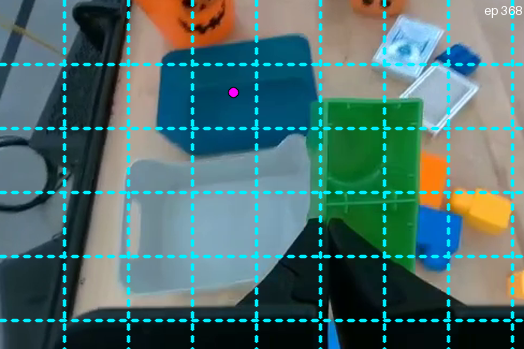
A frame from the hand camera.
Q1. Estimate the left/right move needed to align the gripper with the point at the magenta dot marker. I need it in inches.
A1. Left 3.5 in.

